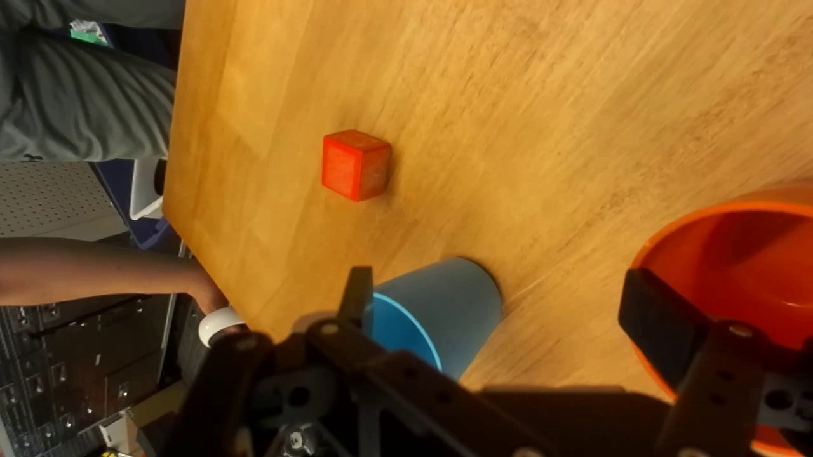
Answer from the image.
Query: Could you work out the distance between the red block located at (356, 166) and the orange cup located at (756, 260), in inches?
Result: About 8 inches
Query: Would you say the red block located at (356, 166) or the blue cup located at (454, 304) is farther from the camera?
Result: The red block
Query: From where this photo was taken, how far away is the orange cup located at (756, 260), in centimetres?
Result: About 20 centimetres
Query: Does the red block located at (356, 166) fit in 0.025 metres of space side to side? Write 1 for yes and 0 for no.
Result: 0
